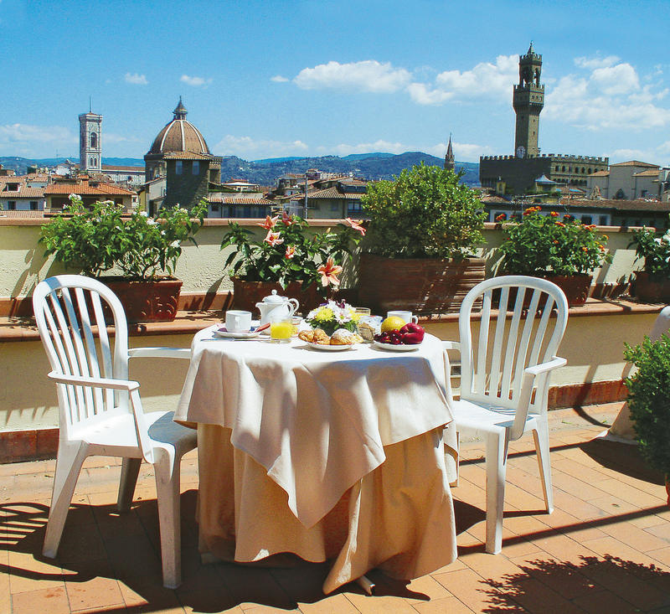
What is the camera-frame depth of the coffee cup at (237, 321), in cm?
263.5
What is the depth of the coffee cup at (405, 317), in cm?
275.4
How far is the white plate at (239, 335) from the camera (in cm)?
261.3
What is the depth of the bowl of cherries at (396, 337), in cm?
249.2
